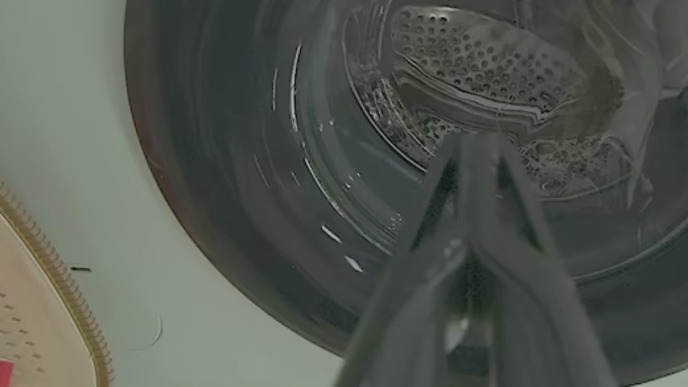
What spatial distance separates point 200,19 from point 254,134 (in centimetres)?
8.7

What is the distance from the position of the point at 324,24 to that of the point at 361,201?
14.7 centimetres

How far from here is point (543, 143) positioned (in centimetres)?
46.9

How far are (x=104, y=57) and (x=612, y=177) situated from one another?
368mm

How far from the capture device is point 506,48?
0.437 m

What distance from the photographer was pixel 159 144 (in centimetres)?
45.1

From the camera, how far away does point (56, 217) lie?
0.576 m

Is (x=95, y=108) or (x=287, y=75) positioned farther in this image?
(x=95, y=108)

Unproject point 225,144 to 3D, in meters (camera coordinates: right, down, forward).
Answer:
(-0.077, -0.033, 0.452)

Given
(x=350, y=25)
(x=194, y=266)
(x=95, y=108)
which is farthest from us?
(x=194, y=266)

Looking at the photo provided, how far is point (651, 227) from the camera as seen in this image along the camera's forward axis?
44.3 cm

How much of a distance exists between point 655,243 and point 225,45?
327mm

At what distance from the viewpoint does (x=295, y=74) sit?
436mm

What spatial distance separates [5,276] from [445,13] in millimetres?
361

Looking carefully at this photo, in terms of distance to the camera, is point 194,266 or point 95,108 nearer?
point 95,108

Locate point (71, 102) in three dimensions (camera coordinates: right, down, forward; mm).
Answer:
(-191, -66, 494)

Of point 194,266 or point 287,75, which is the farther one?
point 194,266

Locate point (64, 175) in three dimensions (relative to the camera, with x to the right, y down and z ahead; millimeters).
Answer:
(-213, -16, 543)

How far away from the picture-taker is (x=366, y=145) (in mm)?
493

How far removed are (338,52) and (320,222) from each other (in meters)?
0.132

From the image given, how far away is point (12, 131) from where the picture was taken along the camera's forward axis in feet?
1.731

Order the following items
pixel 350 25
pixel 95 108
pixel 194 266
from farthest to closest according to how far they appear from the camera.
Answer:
pixel 194 266 → pixel 95 108 → pixel 350 25

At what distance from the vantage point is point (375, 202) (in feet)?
1.679
